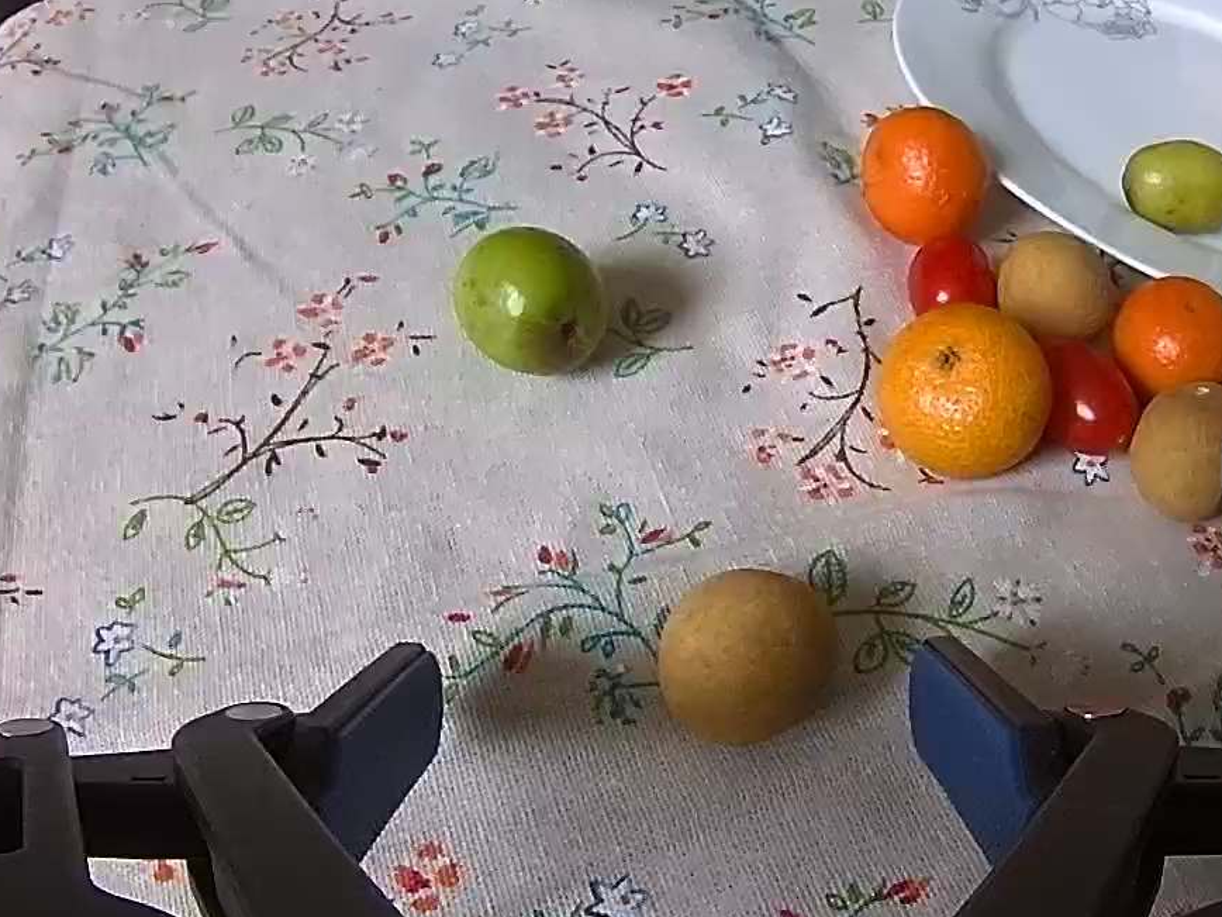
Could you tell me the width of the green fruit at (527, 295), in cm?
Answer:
3.3 centimeters.
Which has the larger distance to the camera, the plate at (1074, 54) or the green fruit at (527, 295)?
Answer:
The plate.
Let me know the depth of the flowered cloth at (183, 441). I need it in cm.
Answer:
20.6 centimeters.
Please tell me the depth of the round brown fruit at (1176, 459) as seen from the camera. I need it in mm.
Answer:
192 millimeters.
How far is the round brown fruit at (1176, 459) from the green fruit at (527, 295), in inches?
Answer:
5.2 inches.
